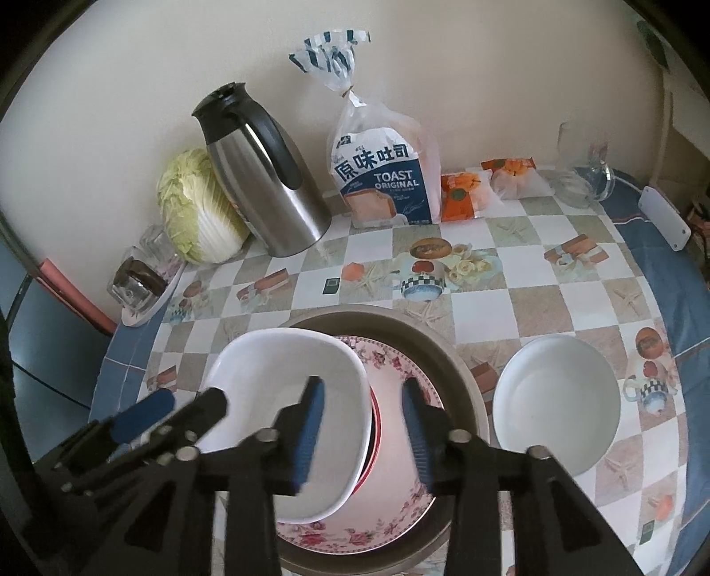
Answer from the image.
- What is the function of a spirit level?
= A spirit level shows whether a surface is perfectly horizontal or vertical.
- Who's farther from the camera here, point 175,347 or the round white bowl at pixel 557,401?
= point 175,347
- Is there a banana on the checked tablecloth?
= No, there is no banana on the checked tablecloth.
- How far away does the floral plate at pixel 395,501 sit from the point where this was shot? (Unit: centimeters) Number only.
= 16.7
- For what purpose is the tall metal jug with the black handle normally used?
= It is normally used for holding and pouring beverages.
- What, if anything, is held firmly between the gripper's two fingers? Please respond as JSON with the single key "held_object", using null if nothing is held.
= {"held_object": null}
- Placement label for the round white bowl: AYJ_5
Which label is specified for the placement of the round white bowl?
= The specified placement label is AYJ_5.
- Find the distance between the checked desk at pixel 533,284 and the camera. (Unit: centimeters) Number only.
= 26.4
